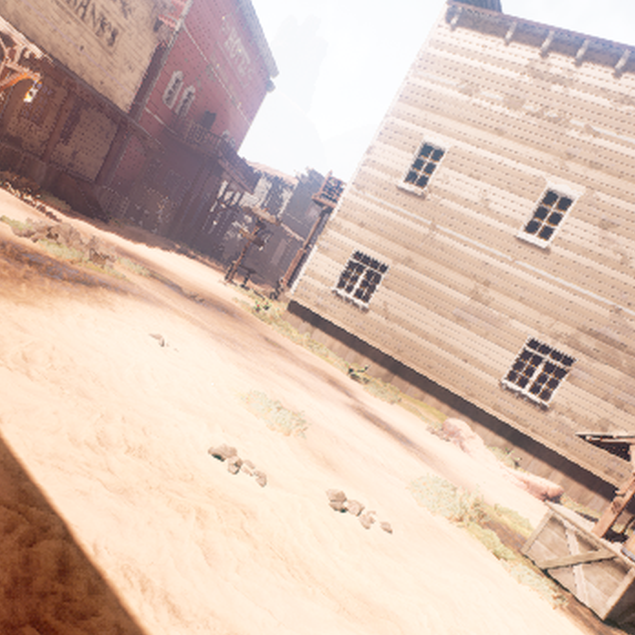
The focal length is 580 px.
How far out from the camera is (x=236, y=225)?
161ft

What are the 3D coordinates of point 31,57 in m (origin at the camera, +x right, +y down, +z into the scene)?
(-8.00, -7.17, 16.17)

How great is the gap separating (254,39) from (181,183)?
9378 millimetres

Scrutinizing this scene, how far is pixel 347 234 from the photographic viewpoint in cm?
1987

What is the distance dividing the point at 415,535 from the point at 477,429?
11.9 m

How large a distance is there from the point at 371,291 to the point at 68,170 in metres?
12.7

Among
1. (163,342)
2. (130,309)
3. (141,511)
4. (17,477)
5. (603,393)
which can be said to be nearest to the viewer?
(17,477)

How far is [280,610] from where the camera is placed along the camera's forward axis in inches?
139

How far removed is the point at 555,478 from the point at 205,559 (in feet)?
49.5

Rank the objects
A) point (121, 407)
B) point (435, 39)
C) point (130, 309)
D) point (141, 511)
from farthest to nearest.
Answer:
point (435, 39) > point (130, 309) > point (121, 407) > point (141, 511)

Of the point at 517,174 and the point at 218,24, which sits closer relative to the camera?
the point at 517,174

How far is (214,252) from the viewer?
32.6 metres

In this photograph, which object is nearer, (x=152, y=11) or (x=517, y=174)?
(x=517, y=174)

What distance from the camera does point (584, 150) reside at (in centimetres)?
1758

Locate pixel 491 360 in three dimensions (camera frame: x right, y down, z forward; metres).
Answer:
(4.95, 1.33, 17.58)

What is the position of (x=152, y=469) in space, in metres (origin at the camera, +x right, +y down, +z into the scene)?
(-1.34, 1.23, 4.48)

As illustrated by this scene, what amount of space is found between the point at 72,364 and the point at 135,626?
11.6ft

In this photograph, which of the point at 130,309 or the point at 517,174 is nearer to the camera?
the point at 130,309

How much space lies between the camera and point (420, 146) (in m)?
19.4

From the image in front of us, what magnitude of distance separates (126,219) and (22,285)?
20113mm

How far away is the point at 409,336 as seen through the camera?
18576 mm

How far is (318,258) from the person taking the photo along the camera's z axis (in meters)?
20.1

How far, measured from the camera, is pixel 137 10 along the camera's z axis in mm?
23591
